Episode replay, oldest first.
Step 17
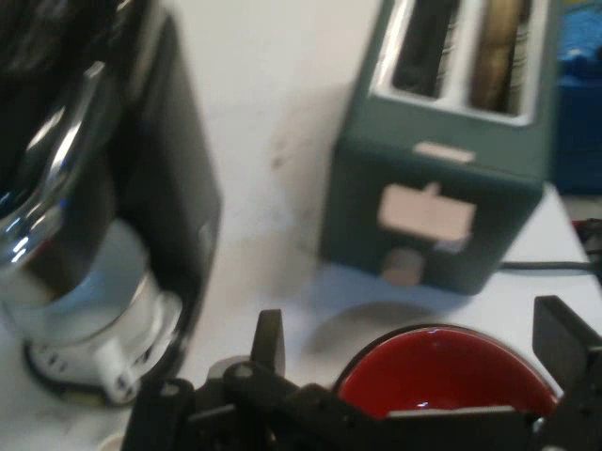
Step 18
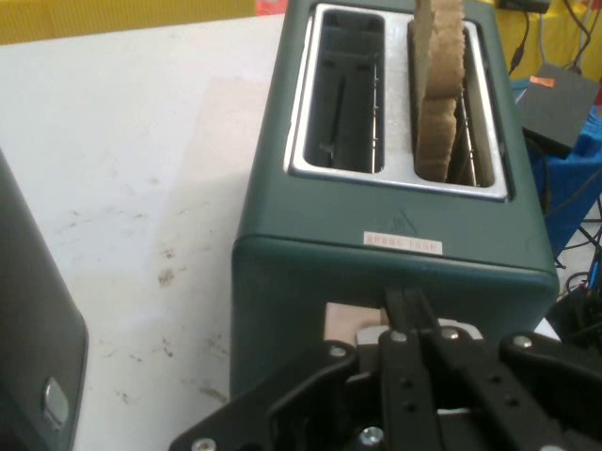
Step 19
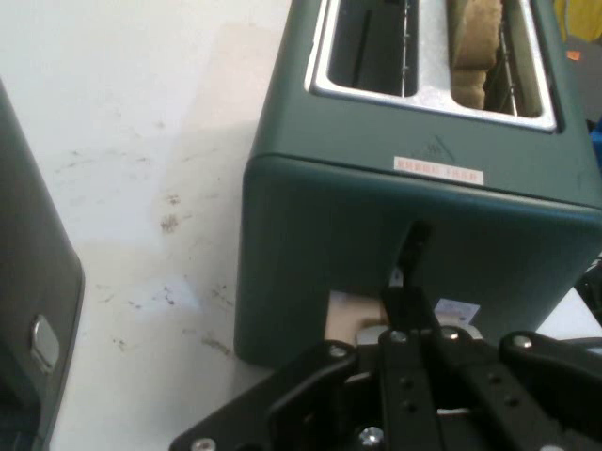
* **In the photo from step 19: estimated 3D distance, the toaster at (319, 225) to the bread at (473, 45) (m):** 0.09
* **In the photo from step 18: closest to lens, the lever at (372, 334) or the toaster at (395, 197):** lever
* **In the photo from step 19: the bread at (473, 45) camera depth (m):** 0.22
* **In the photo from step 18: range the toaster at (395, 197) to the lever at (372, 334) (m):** 0.09
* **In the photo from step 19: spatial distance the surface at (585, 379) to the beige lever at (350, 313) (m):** 0.11
